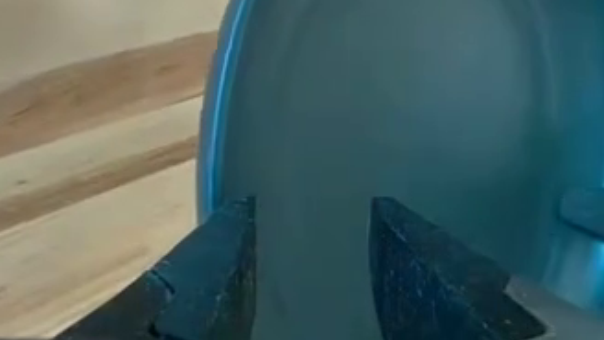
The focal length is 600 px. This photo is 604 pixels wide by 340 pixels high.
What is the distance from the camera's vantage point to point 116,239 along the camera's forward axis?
404 mm

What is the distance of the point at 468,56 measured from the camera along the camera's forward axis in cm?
20.4

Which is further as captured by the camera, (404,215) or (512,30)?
(512,30)

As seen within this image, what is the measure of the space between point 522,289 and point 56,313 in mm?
373

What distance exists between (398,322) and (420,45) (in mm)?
118

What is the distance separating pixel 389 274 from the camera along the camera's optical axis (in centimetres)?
9.5

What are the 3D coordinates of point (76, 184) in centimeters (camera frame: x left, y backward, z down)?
(14.3, -37.2, 0.9)

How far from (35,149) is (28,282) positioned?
0.279ft

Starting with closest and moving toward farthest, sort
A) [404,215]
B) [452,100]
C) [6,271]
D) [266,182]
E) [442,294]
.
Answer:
[442,294] → [404,215] → [266,182] → [452,100] → [6,271]

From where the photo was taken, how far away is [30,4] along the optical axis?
1.055 ft

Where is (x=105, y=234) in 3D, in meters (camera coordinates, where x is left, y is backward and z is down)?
(0.132, -0.397, 0.043)

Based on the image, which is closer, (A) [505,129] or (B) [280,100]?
(B) [280,100]

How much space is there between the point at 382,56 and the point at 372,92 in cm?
1.1

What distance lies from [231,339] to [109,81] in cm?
32.6

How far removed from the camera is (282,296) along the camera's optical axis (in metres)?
0.161

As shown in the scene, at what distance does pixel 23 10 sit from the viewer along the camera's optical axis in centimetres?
32.0

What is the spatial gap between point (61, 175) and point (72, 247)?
0.164ft

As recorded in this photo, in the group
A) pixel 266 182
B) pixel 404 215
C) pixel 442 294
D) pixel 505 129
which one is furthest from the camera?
pixel 505 129

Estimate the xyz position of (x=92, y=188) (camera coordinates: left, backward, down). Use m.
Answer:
(0.136, -0.381, 0.012)

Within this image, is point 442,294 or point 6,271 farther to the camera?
point 6,271

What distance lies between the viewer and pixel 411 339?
0.285ft

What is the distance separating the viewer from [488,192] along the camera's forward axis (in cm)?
22.1

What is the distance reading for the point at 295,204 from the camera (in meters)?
0.163
